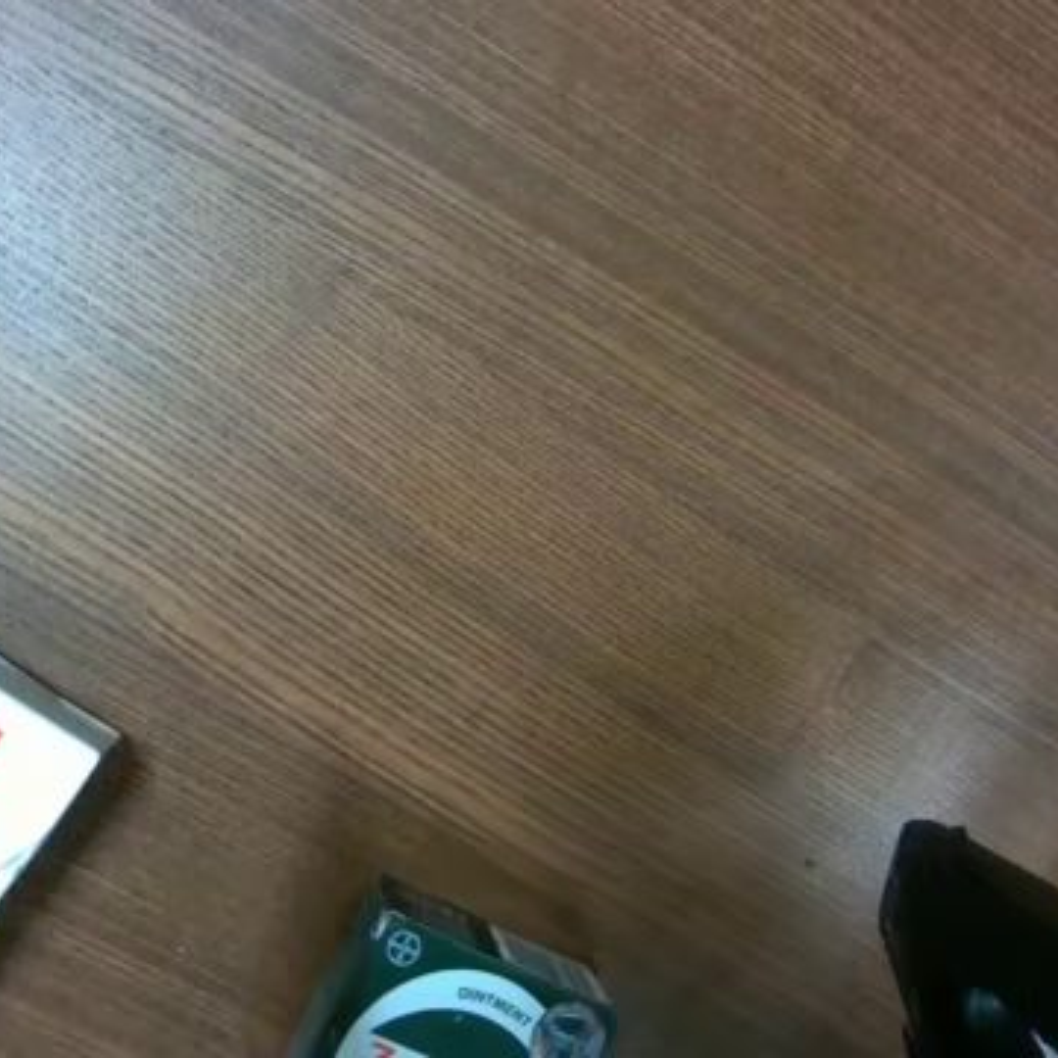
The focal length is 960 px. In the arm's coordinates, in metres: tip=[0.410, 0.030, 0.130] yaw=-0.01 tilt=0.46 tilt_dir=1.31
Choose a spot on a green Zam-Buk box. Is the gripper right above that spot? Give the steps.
Green Zam-Buk box: at (445, 988)
Spot straight below the gripper: (358, 665)
Error right in the image: about 0.019 m
Error up in the image: about -0.070 m
Image right, in the arm's axes = (cos(yaw), sin(yaw)) = (cos(-0.01), sin(-0.01)) = (1.000, -0.010)
Image up, in the arm's axes = (-sin(yaw), cos(yaw)) = (0.010, 1.000)
Move = error right * image right + error up * image up = 0.019 * (1.000, -0.010) + (-0.070) * (0.010, 1.000) = (0.018, -0.070) m
Goal = tip + move = (0.410, 0.030) + (0.018, -0.070) = (0.428, -0.040) m
Length of the move = sqrt(0.018^2 + (-0.070)^2) = 0.072 m
Lined up (within 0.02 m)? 0.072 >= 0.02, so no
